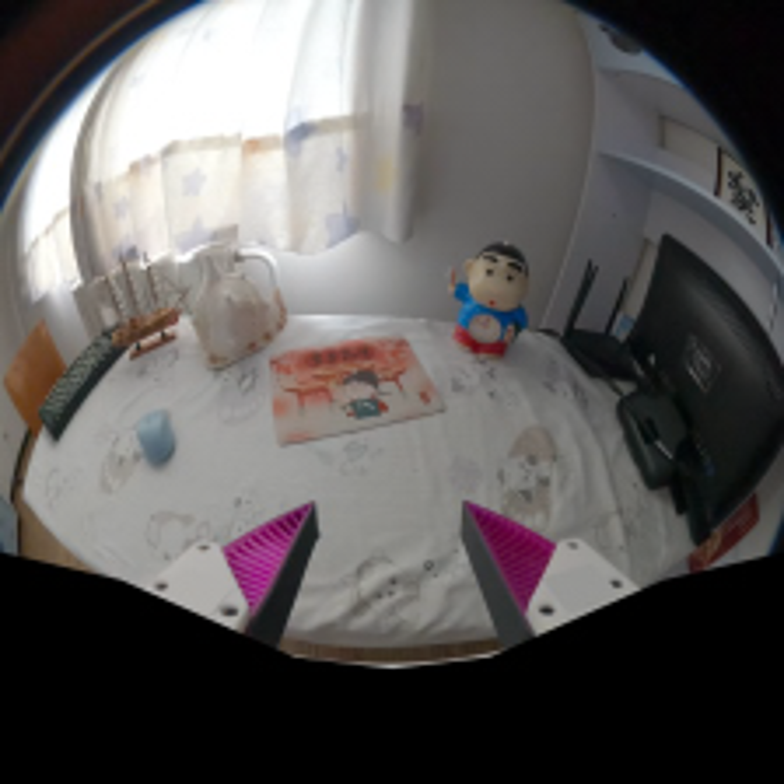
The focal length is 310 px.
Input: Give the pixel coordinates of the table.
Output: (561, 474)
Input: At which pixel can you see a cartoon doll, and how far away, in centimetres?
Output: (491, 302), 48.5 cm
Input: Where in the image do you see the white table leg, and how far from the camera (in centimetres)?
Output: not visible
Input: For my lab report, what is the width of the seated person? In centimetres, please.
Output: not in view
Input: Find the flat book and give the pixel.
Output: (351, 383)
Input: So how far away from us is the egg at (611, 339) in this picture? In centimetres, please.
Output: no egg in this image
